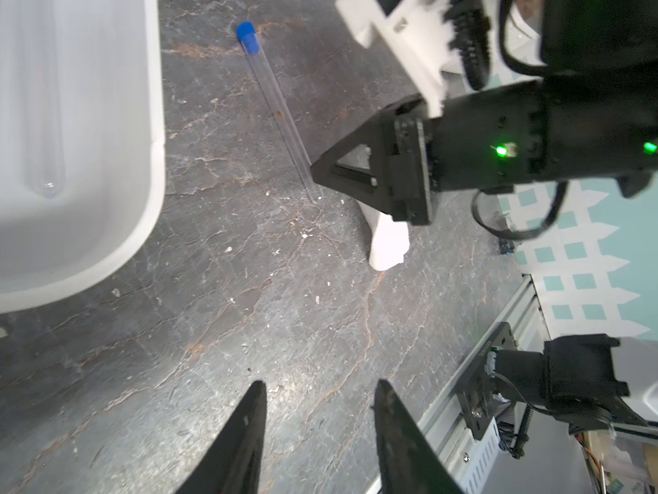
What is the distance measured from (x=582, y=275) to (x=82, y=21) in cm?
80.3

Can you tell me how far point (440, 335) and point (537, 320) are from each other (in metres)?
0.381

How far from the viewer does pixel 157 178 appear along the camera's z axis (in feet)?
0.387

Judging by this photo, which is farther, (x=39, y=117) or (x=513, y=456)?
(x=513, y=456)

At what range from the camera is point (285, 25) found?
0.281m

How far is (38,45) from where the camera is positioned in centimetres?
14.4

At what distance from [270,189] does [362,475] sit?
0.799ft

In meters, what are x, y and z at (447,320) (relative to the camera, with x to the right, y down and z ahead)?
(0.157, 0.092, 0.379)

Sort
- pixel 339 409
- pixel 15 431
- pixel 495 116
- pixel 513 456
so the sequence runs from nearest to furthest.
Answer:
pixel 15 431 → pixel 495 116 → pixel 339 409 → pixel 513 456

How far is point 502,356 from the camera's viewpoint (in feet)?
1.329

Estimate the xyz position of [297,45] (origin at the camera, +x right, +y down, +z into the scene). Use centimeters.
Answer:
(-3.3, -20.0, 28.7)

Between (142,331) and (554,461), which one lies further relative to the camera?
(554,461)

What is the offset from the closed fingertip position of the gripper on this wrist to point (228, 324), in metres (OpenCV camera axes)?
(-0.067, 0.002, 0.095)

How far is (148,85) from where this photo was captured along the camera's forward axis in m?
0.124

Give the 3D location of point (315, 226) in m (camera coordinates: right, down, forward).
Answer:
(-0.013, -0.018, 0.260)

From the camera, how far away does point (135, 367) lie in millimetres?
153

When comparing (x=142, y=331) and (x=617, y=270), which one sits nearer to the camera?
(x=142, y=331)

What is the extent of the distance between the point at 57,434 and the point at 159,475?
2.17 inches

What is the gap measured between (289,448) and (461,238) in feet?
1.239

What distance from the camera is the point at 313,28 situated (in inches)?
12.13

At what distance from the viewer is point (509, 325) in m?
0.486

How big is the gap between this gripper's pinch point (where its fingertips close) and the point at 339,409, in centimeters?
16.6

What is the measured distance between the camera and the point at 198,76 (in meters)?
0.208

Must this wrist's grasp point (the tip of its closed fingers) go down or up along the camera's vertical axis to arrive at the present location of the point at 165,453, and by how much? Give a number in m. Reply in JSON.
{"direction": "down", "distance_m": 0.062}

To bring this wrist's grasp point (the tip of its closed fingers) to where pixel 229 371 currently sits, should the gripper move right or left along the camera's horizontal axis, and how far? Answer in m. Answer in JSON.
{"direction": "left", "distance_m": 0.063}

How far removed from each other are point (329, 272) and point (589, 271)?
1.961ft

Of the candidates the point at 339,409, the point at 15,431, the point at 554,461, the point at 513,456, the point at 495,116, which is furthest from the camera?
the point at 554,461
